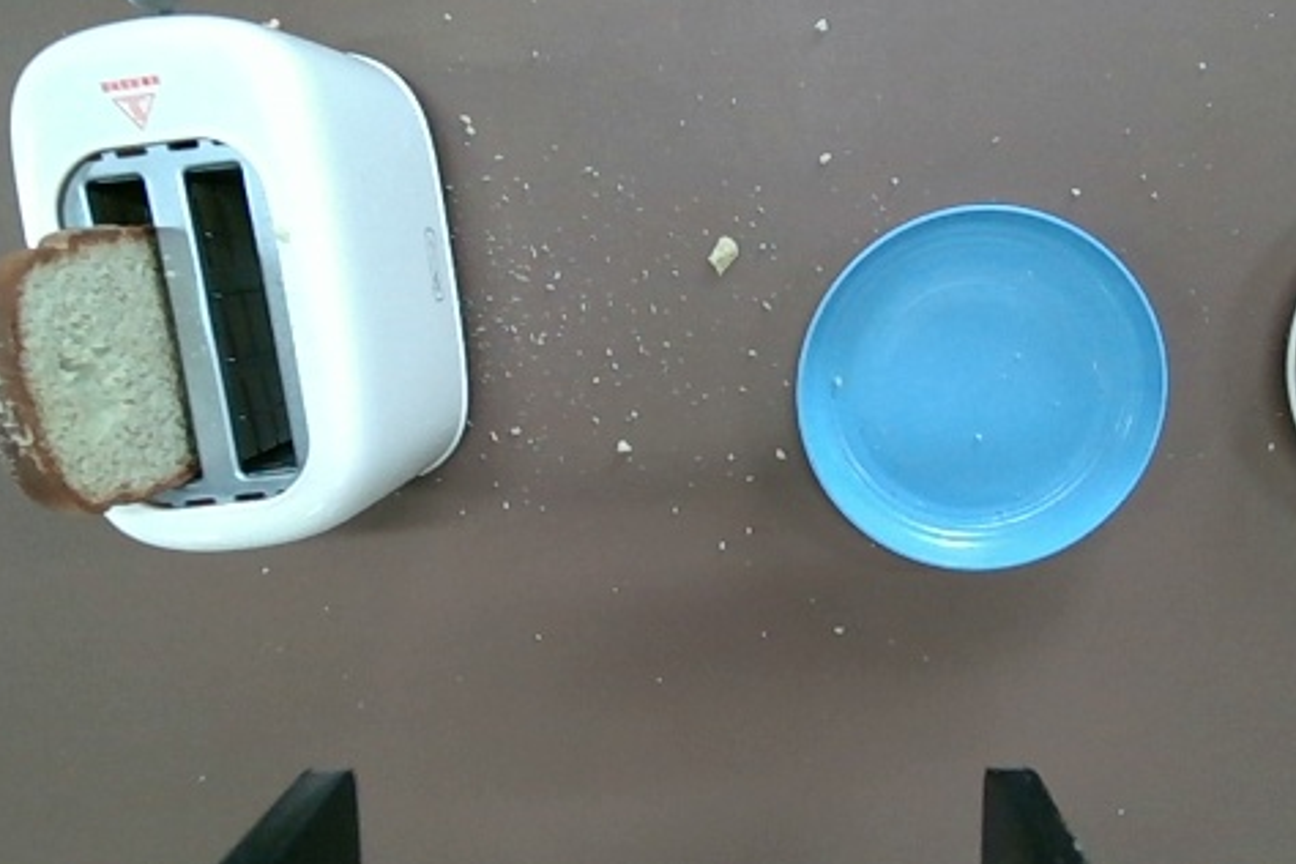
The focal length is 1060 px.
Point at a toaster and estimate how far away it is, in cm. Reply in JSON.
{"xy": [274, 154], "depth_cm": 42.0}
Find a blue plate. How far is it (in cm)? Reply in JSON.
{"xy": [985, 381], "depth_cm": 58.0}
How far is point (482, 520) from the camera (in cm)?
60.7
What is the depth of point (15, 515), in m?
0.616
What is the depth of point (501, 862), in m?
0.643
